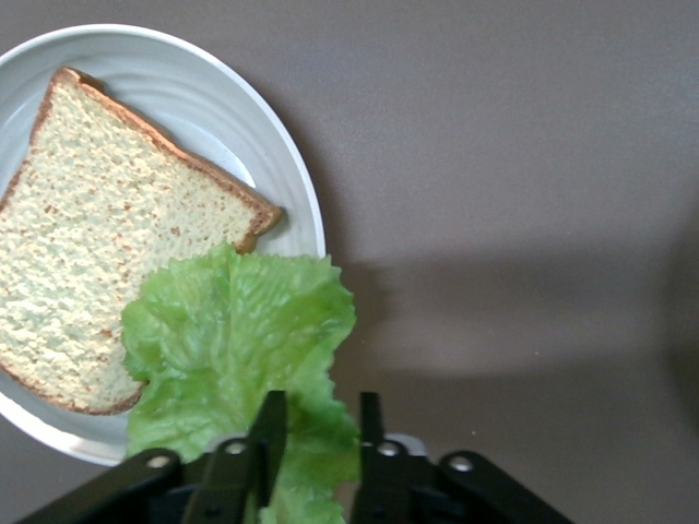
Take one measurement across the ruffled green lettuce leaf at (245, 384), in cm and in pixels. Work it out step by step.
Actual size: about 7.2 cm
Edges: (143, 387), (332, 382)
Size in pixels = sqrt((332 - 143)^2 + (387 - 382)^2) = 189 px
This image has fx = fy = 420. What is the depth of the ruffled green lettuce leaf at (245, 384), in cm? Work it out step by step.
Distance = focal length * actual size / size in pixels = 420 * 7.2 / 189 = 16.0 cm
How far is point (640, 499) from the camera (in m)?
0.192
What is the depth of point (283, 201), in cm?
18.8
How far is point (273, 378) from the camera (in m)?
0.150
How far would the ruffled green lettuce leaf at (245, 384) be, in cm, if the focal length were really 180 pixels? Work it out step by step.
Distance = focal length * actual size / size in pixels = 180 * 7.2 / 189 = 6.9 cm
